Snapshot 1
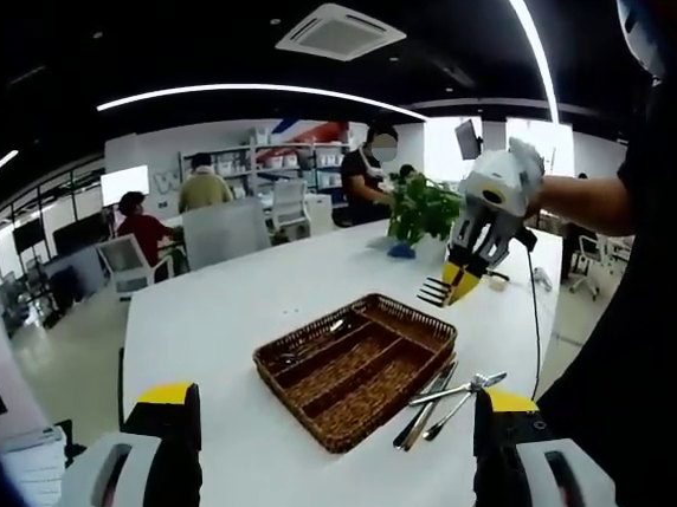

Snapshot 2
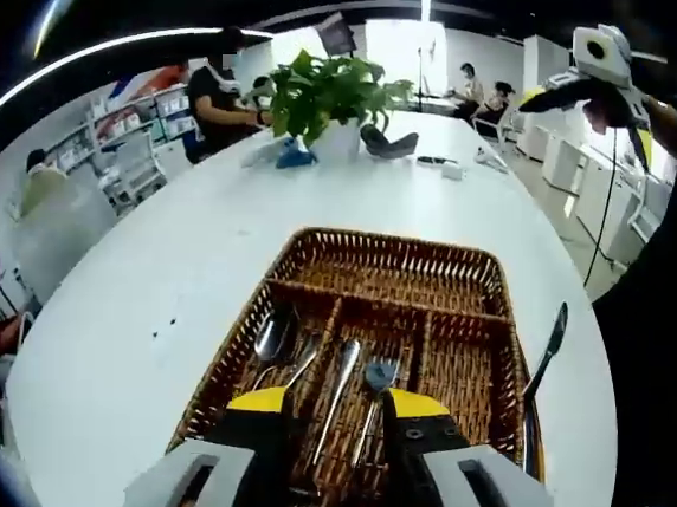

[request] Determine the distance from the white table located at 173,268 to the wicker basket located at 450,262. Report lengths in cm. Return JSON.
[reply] {"value_cm": 42.7}
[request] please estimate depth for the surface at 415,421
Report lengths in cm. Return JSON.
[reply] {"value_cm": 8.1}
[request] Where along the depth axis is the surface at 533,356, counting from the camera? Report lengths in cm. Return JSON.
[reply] {"value_cm": 19.7}
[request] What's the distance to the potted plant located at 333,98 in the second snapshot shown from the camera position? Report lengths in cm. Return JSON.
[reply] {"value_cm": 48.8}
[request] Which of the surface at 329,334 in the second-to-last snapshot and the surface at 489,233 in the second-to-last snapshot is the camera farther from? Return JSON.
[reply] {"value": "surface at 329,334 in the second-to-last snapshot"}
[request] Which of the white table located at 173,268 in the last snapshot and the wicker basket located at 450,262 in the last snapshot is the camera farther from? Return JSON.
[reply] {"value": "white table"}
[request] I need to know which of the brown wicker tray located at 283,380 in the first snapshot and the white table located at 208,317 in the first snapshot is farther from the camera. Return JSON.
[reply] {"value": "white table"}
